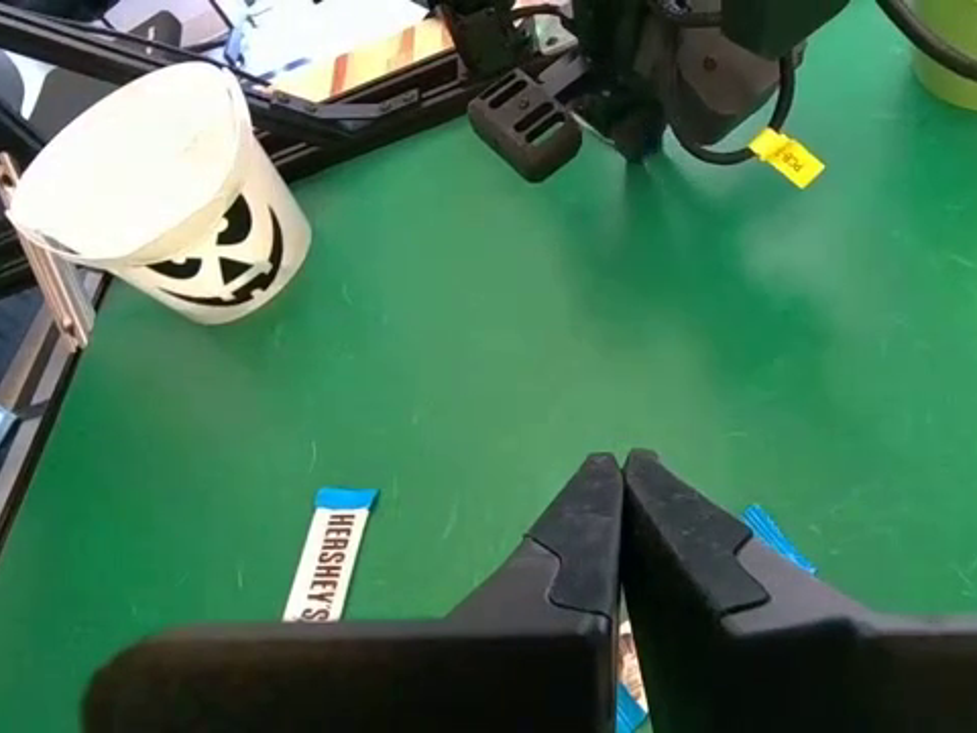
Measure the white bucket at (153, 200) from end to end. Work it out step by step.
Real span ≈ 16.6 cm
Endpoints: (98, 102), (211, 323)
Apparent span = √((211 - 98)² + (323 - 102)²) = 248 px
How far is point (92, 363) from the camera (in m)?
0.480
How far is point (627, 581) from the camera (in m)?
0.092
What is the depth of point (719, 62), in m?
0.288
